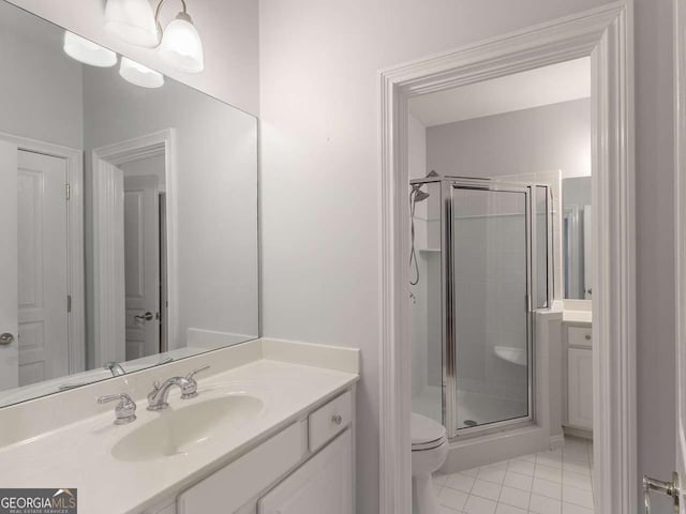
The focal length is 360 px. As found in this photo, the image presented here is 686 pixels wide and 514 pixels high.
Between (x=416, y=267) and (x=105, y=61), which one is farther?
(x=416, y=267)

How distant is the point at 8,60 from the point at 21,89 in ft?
0.22

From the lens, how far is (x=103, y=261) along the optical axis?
44.9 inches

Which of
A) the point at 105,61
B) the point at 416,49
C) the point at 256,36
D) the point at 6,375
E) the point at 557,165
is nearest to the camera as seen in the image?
the point at 6,375

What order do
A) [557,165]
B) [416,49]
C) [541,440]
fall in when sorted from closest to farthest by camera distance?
[416,49]
[541,440]
[557,165]

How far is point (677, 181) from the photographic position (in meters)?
0.74

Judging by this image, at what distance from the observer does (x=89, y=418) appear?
1.04 meters

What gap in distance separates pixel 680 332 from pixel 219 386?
133 cm

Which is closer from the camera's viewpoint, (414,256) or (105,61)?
(105,61)

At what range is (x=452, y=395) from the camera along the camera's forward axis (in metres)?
2.41

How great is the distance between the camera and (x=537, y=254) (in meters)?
2.73

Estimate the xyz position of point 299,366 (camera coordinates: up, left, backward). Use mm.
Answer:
(-474, 187, -1550)

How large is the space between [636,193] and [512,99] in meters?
2.23

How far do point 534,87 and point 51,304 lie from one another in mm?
3129

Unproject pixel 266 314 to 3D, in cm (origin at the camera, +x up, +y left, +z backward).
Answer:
(-27, 36, -168)

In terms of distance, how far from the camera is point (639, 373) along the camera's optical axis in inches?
40.3

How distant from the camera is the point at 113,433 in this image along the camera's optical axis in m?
0.97

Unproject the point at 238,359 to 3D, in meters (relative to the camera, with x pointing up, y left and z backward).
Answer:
(-0.44, 0.45, -1.56)

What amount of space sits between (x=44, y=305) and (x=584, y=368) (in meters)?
3.01

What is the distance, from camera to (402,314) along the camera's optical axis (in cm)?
140

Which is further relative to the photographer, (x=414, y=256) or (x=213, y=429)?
(x=414, y=256)

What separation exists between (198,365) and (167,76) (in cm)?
108

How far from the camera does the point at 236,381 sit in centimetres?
137
